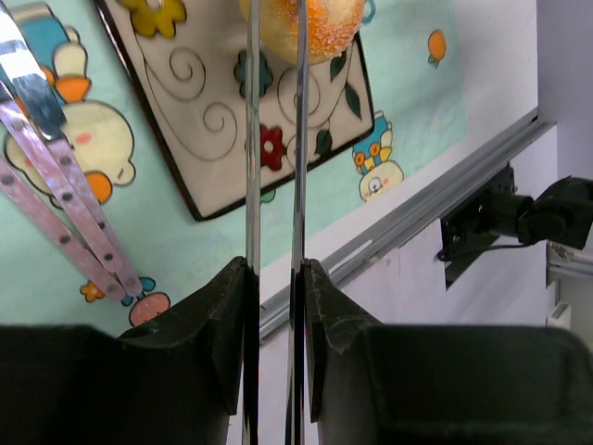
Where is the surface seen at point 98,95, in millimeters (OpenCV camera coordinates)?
(-123, -84, 232)

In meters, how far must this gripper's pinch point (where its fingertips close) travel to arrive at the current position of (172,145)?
0.147

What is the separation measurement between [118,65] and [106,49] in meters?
0.011

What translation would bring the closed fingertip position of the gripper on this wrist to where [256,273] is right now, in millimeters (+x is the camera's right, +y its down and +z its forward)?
(-8, 2, -8)

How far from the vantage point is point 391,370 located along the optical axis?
0.107 ft

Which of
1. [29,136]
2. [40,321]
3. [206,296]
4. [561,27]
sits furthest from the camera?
[561,27]

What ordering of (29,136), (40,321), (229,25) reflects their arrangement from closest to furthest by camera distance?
1. (29,136)
2. (40,321)
3. (229,25)

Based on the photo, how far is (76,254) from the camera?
0.235m

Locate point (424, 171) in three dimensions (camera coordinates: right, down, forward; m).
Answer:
(0.172, -0.068, 0.460)

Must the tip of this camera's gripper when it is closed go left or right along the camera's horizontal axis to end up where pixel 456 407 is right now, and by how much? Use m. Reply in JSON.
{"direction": "right", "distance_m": 0.019}

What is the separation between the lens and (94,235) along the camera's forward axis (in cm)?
23.5

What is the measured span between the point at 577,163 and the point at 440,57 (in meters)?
0.446

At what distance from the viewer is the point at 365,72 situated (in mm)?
348

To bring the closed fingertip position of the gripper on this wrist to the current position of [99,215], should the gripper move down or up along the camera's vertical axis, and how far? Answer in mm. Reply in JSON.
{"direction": "up", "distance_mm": 24}

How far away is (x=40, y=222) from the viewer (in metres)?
0.220

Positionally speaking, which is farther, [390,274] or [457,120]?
[457,120]

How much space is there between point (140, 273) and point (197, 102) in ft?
0.434

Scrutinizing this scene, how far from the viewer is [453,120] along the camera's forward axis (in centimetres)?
47.7

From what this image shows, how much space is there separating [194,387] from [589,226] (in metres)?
0.514

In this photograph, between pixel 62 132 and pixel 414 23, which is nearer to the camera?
pixel 62 132

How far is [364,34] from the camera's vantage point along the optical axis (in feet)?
1.181

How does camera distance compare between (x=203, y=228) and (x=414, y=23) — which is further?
(x=414, y=23)

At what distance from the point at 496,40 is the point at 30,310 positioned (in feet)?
2.027

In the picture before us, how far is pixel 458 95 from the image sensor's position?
474 millimetres

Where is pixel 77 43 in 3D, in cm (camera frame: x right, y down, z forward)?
(-13.0, -11.2, 22.1)

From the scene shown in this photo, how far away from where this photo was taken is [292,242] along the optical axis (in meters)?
0.351

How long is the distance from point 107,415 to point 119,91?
0.799 ft
